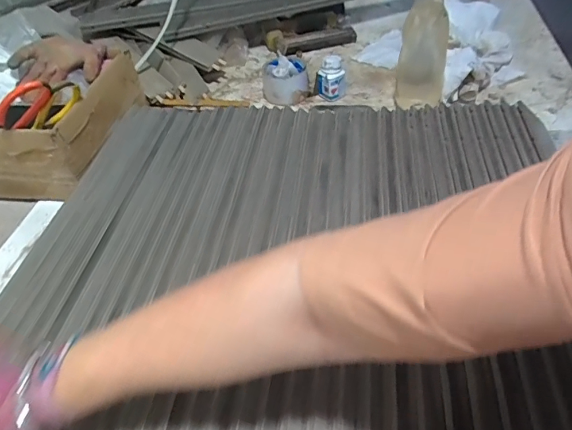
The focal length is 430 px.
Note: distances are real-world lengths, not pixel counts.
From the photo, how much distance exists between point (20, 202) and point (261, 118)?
393 millimetres

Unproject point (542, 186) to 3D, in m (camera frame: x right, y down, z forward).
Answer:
(0.115, -0.013, 0.191)

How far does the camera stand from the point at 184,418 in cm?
34.6

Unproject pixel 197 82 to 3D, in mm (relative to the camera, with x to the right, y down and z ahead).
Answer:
(-180, -271, 873)

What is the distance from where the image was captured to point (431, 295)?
0.207 metres

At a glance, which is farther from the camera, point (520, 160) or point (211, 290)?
point (520, 160)

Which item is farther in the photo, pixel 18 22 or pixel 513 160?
pixel 18 22

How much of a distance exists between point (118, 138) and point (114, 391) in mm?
458

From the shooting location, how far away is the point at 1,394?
306mm

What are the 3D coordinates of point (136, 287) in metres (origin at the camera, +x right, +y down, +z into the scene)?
(-0.164, 0.079, 0.467)

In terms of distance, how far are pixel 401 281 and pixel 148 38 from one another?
90.8 centimetres

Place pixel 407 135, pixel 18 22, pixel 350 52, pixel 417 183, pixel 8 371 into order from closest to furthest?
pixel 8 371, pixel 417 183, pixel 407 135, pixel 18 22, pixel 350 52

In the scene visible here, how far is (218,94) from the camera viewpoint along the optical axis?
2.903 feet

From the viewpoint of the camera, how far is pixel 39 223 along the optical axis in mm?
625

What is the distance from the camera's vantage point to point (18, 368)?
1.025ft

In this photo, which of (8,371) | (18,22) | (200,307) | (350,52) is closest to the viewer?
(200,307)

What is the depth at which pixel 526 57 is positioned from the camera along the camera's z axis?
30.32 inches

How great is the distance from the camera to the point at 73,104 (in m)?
0.603

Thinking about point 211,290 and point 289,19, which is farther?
point 289,19

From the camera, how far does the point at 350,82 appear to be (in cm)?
84.0

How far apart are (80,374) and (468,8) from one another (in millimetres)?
825

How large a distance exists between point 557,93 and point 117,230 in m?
0.710

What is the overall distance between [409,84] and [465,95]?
96 millimetres
